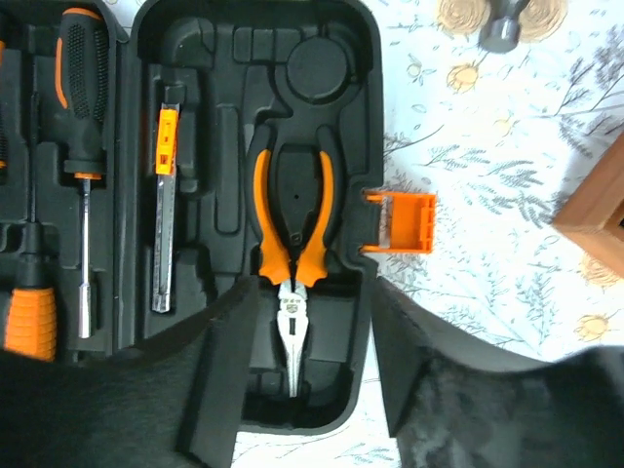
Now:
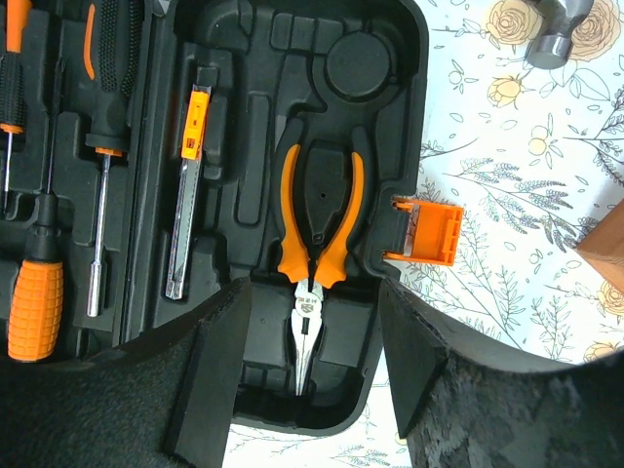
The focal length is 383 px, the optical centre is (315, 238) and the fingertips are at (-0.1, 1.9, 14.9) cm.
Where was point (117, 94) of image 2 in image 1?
[90, 120]
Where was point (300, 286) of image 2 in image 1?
[283, 287]
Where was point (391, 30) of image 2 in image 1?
[346, 32]
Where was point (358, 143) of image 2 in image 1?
[324, 143]
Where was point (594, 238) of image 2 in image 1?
[567, 211]
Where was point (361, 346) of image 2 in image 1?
[348, 341]
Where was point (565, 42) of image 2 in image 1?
[514, 24]
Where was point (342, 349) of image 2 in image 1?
[330, 346]
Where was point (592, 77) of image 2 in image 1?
[545, 56]
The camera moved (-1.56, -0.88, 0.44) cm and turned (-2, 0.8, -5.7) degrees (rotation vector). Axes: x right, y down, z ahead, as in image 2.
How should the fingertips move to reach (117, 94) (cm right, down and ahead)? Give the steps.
In image 1: (90, 120)
Lens distortion: small
Without the rotation = (90, 120) rotated by (2, -0.8, 5.7) degrees = (94, 82)
Disparity in x = 94 - 117 = -23 px
Pixels from centre = 94 - 315 = -221 px
Depth = (focal length * move right - pixels from centre * move ahead) / disparity = (383 * (-1.56) - (-221) * 0.44) / (-23) = (-597.48 - (-97.24)) / (-23) = -500.24 / (-23) = 21.7 cm
Right of the camera: about -11.4 cm
Down from the camera: about -8.3 cm
From the fingertips = (right, down, depth) - fingertips = (-11.4, -8.3, 21.7) - (-0.1, 1.9, 14.9) = (-11.3, -10.2, 6.8) cm
Would the fingertips close on that exact spot? no
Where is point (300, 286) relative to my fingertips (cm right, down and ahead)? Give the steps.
In image 1: (283, 287)
Lens distortion: small
Without the rotation = (283, 287) rotated by (2, -0.8, 5.7) degrees = (274, 270)
Disparity in x = 274 - 300 = -26 px
Pixels from centre = 274 - 315 = -41 px
Depth = (focal length * move right - pixels from centre * move ahead) / disparity = (383 * (-1.56) - (-41) * 0.44) / (-26) = (-597.48 - (-18.04)) / (-26) = -579.44 / (-26) = 22.3 cm
Right of the camera = (x - centre x) * depth / focal length = (300 - 315) * 22.3 / 383 = -0.9 cm
Down from the camera = (y - centre y) * depth / focal length = (286 - 238) * 22.3 / 383 = 2.8 cm
From the fingertips = (right, down, depth) - fingertips = (-0.9, 2.8, 22.3) - (-0.1, 1.9, 14.9) = (-0.8, 0.9, 7.4) cm
Would the fingertips close on that exact spot? no
